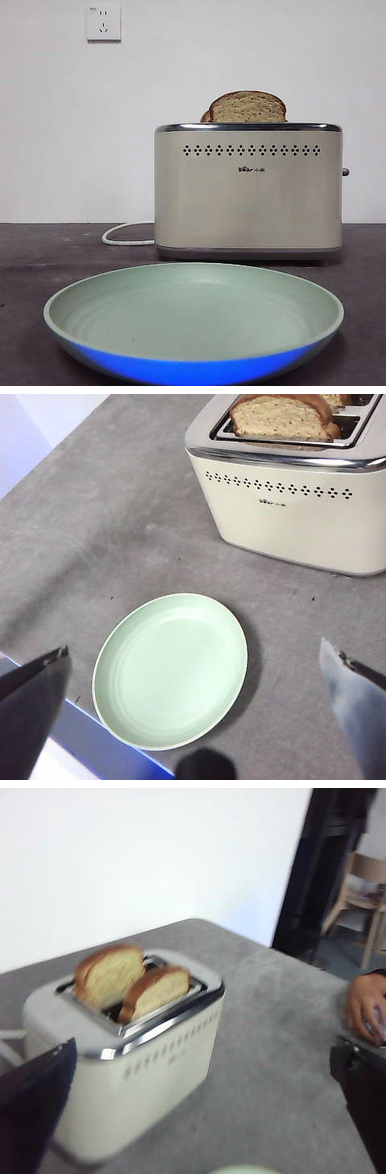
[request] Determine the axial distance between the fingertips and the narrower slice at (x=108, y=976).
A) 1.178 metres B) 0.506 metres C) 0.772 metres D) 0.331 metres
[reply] D)
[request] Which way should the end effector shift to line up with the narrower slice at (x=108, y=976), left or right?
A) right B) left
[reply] B)
